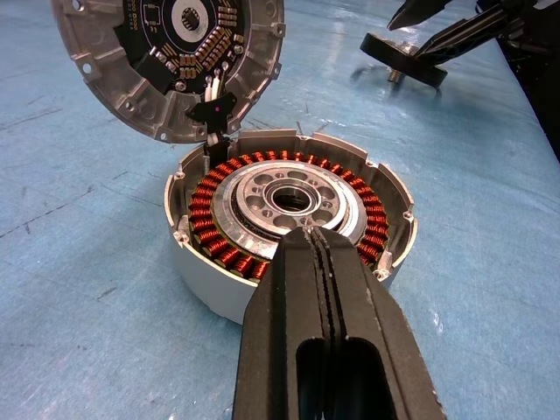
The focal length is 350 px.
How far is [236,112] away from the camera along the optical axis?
158 mm

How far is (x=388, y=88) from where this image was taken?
320 millimetres

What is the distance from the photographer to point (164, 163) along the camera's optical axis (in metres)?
0.194

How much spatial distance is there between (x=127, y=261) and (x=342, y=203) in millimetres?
91

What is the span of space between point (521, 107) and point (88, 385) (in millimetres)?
393

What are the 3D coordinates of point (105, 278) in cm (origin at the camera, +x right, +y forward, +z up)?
(-6.8, 13.3, -2.6)

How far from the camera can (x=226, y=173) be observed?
0.151 m

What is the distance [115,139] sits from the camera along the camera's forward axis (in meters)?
0.207

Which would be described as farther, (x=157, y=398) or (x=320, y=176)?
(x=320, y=176)

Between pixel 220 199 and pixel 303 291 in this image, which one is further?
pixel 220 199

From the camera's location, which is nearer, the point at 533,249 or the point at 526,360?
the point at 526,360

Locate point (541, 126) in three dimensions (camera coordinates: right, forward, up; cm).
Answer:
(22.8, 29.6, 7.5)

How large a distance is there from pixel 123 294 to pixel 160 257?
21 mm

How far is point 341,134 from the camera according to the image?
0.243 m

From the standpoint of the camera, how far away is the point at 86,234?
0.148 metres

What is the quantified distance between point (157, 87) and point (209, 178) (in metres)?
0.040

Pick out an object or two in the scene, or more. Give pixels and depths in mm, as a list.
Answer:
- motor housing (289, 202): 144 mm

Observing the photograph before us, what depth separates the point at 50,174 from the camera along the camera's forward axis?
0.177 metres
